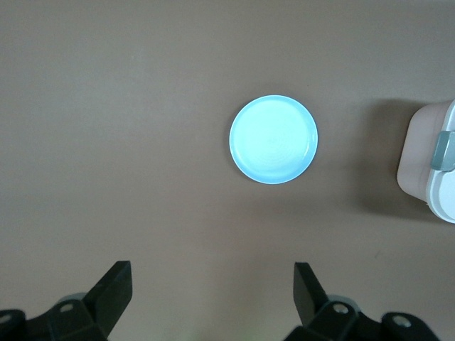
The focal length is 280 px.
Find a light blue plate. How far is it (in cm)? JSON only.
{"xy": [274, 131], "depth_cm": 58.7}
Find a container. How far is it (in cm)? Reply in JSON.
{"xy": [425, 175], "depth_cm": 50.0}
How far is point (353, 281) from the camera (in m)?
0.652
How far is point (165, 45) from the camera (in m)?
0.562
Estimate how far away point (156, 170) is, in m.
0.603
